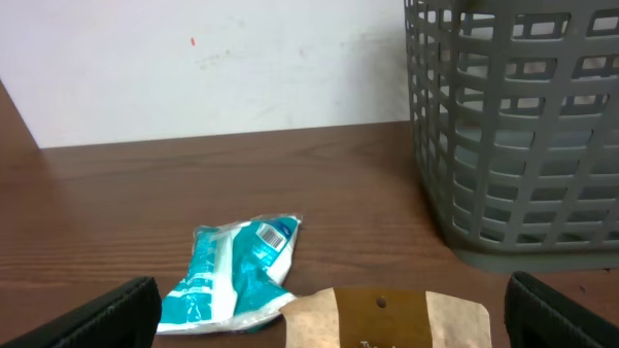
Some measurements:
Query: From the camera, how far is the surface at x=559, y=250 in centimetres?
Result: 26.9cm
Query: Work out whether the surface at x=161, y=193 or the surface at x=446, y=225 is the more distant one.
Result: the surface at x=161, y=193
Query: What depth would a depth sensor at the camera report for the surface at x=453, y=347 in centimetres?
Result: 18.4cm
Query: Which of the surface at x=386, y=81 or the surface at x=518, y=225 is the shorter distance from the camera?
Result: the surface at x=518, y=225
